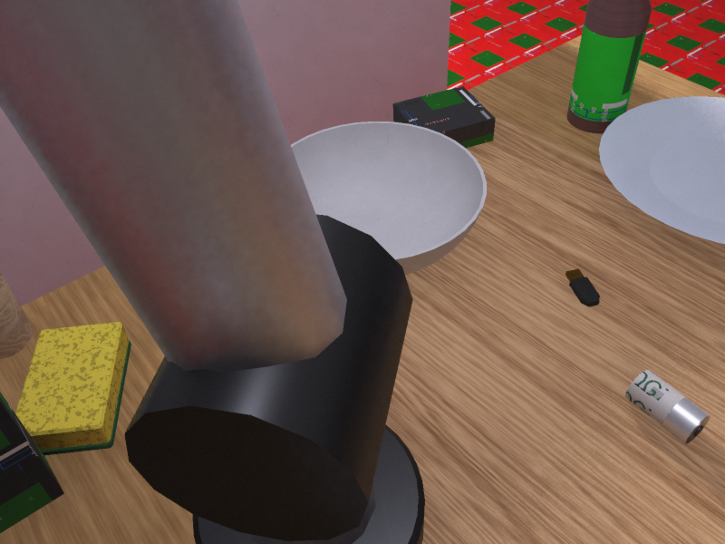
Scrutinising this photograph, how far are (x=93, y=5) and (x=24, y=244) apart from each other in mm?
767

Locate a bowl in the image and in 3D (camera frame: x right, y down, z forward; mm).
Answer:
(394, 186), at (32, -84, 682)

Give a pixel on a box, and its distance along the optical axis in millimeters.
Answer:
(449,116), 737 millimeters

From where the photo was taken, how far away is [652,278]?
1.955 ft

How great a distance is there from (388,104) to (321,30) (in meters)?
0.204

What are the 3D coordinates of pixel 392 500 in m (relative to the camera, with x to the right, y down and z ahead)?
(0.019, 0.139, 0.425)

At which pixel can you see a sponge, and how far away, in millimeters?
(75,387), 506 millimeters

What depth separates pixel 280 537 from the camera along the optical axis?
0.335 metres

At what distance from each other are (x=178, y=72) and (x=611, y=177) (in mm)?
545

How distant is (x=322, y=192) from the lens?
0.673 m

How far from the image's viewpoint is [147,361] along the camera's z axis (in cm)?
55.8

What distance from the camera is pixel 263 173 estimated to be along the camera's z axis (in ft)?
0.788

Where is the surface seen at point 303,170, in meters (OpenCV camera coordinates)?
(-0.057, -0.097, 0.665)

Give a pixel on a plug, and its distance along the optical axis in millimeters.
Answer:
(583, 288), 579 millimeters

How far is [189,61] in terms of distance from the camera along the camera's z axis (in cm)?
20.4

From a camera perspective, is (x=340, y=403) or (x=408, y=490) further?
(x=408, y=490)

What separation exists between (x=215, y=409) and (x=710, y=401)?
39.4 centimetres

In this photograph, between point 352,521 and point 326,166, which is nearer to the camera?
point 352,521

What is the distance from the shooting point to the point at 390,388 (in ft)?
1.075

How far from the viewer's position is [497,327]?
565 mm
